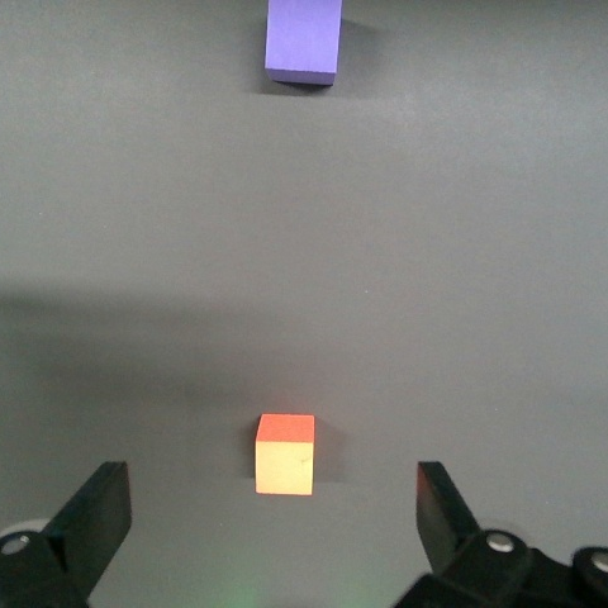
Measured across, the orange block at (285, 437) comes to 2 in.
Between the purple block at (302, 25) and the orange block at (285, 437), the nearer to the camera turns out to be the purple block.
